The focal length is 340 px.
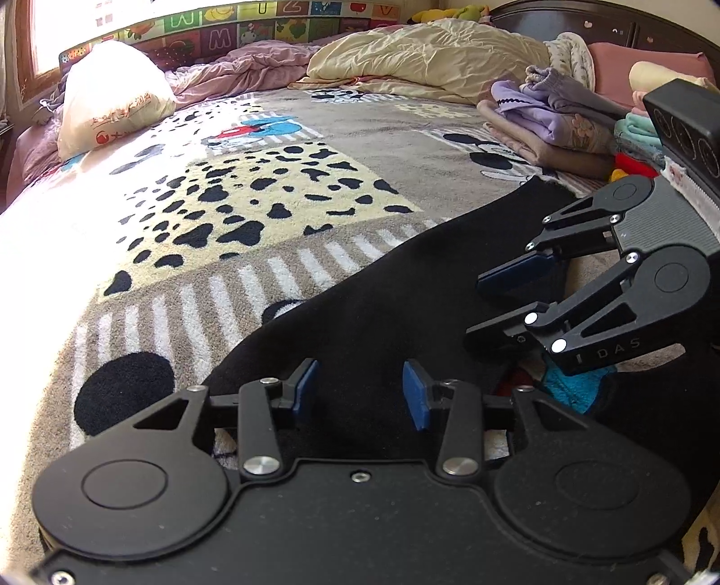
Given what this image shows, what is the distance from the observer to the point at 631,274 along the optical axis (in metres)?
0.119

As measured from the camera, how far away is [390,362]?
0.171m

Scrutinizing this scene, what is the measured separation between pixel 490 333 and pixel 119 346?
0.234 metres

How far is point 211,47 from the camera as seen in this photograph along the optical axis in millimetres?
1094

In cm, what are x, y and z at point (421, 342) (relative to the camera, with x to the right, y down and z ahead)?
(3.3, 2.9, 18.3)

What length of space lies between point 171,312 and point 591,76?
128.4 centimetres

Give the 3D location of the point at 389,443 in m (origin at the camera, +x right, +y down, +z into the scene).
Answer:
(0.012, 0.067, 0.135)

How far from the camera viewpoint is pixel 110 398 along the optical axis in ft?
0.495

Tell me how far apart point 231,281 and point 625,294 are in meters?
0.240

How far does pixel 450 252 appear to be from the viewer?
0.248 meters

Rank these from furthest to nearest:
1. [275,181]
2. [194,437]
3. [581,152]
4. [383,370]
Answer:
[581,152] → [275,181] → [383,370] → [194,437]

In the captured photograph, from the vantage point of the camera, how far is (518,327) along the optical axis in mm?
162

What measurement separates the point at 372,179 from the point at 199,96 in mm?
889

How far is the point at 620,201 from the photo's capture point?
0.153m

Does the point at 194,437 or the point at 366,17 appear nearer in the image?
the point at 194,437

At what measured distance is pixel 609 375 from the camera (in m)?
0.169

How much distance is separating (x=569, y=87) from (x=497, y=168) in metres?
0.194

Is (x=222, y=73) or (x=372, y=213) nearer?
(x=372, y=213)

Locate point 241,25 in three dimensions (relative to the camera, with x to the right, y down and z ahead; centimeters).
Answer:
(-53.6, -118.2, 108.0)

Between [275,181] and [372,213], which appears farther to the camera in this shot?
[275,181]

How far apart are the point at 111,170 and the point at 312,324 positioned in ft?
1.880

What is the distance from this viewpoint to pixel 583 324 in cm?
12.4

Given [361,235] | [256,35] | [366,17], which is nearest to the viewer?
[361,235]
